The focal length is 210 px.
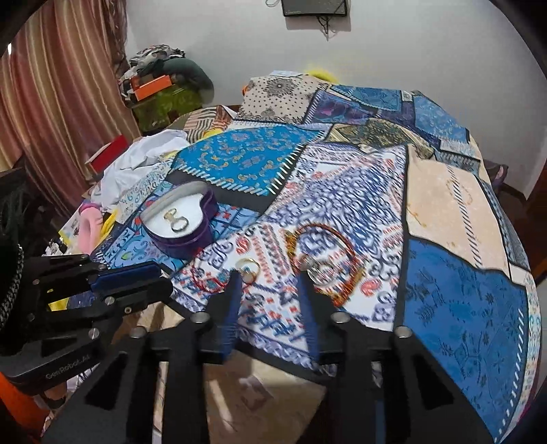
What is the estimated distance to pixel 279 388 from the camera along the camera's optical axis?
0.085 m

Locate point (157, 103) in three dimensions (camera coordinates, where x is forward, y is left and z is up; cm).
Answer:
(121.3, 80.3, 90.5)

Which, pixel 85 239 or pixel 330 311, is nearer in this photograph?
pixel 330 311

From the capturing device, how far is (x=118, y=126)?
1316 mm

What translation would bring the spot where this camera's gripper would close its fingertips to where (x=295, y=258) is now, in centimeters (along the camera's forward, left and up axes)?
(3.6, -2.2, 1.1)

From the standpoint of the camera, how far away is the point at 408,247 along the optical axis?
0.487 feet

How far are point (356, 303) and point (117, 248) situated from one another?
1.020ft

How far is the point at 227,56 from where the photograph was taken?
47.70 inches

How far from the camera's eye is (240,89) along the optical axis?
56.32 inches

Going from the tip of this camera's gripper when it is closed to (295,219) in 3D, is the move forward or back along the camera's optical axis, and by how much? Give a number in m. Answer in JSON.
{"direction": "forward", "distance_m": 0.057}

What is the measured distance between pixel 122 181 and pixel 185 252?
0.661m

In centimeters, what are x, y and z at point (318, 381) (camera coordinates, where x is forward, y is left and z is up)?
(8.4, -2.7, -8.0)

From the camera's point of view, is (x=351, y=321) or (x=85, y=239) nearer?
(x=351, y=321)

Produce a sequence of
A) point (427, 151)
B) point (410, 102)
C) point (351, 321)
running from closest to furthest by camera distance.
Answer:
point (351, 321), point (427, 151), point (410, 102)

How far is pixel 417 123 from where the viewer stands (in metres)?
0.456

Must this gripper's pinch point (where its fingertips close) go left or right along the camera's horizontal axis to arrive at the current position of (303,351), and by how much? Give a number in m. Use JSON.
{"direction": "right", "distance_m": 0.020}

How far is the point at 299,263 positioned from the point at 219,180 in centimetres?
20.7

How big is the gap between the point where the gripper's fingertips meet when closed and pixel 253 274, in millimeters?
33

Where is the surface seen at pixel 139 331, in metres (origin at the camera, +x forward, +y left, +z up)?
(0.065, 0.050, -0.042)

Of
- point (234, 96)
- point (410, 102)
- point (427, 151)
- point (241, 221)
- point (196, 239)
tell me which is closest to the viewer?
point (196, 239)

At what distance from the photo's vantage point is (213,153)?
1.137ft

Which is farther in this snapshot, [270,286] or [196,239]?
[196,239]

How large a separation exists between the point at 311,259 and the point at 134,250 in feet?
0.740

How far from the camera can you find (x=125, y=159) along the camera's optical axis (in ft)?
2.363

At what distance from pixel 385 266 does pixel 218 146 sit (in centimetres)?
33.1

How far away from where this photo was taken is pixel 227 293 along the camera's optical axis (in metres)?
0.097

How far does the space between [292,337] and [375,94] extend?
32.37 inches
